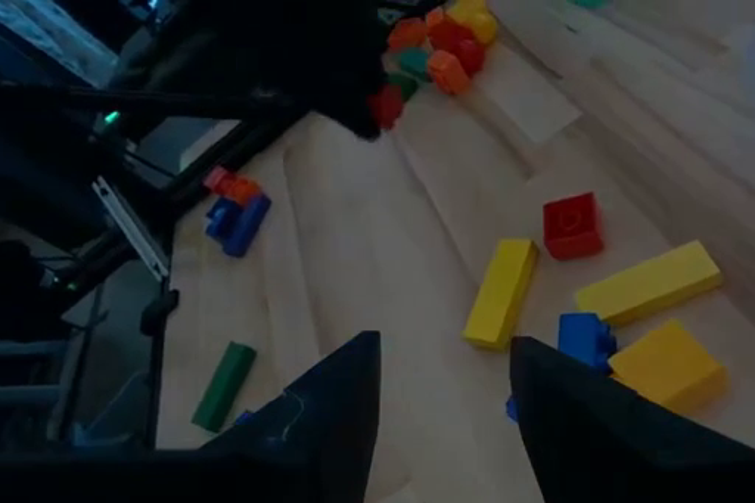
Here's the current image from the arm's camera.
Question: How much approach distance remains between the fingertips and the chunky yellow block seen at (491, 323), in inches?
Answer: 6.7 in

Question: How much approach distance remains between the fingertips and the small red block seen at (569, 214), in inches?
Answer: 7.7 in

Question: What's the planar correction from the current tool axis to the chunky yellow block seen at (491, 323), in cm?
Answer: 4.2 cm to the right; 8.1 cm down

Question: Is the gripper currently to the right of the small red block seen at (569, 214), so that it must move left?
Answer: No

